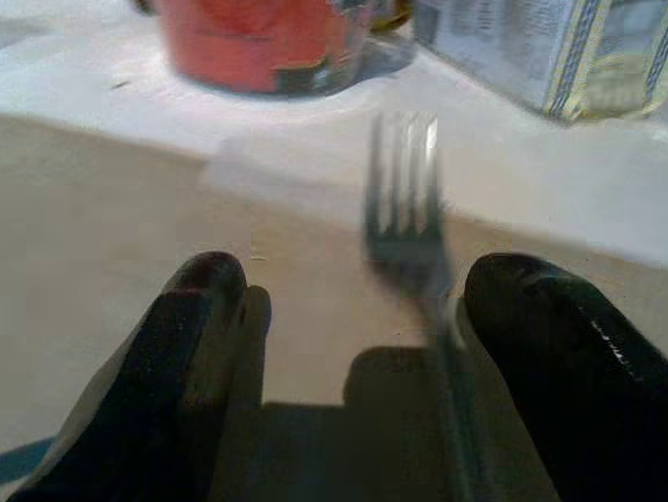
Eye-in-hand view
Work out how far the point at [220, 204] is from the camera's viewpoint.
roughly 14.8 cm
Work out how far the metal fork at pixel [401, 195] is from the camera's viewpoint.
roughly 16.4 cm
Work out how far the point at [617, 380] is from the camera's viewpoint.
roughly 6.4 cm
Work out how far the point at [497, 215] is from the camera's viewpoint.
roughly 16.2 cm
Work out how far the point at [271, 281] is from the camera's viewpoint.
roughly 12.5 cm
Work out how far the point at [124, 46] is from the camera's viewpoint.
roughly 24.8 cm
